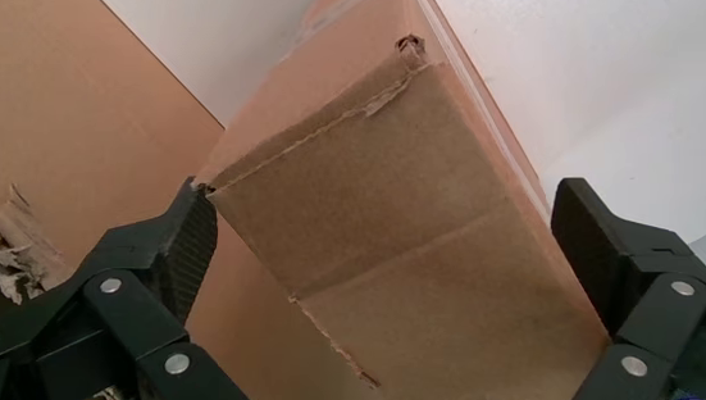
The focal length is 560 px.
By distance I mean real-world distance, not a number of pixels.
How far is the spot at 560,149 from the spot at 168,387? Roughly is fine. Reply in plain English.
Close to 32 cm.
Could you figure out which of the spot at 570,1 and the spot at 560,149 is farther away? Reply in plain English.
The spot at 560,149 is the farther one.
Relative to the spot at 168,387, how far back does the spot at 701,173 sit? Roughly is fine. Reply in plain English.
It's 28 cm deeper.
is the spot at 670,259 more distant from the lens than the spot at 619,23
(yes/no)
No.
